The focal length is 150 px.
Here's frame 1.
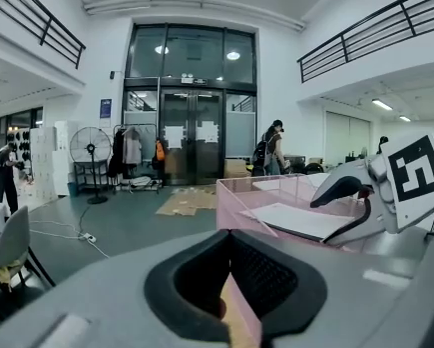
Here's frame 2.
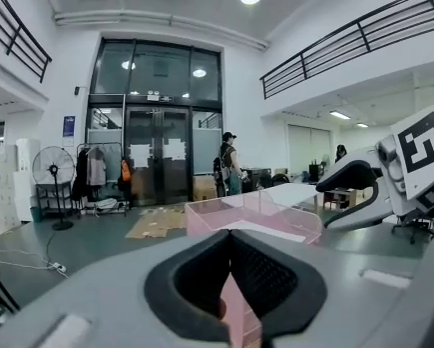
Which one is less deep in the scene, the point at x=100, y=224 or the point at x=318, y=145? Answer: The point at x=100, y=224.
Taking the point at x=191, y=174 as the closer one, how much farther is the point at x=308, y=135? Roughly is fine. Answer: 1.0 m.
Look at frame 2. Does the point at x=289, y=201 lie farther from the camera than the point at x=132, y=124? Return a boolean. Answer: False
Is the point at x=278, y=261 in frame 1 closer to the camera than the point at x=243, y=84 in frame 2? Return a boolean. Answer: True
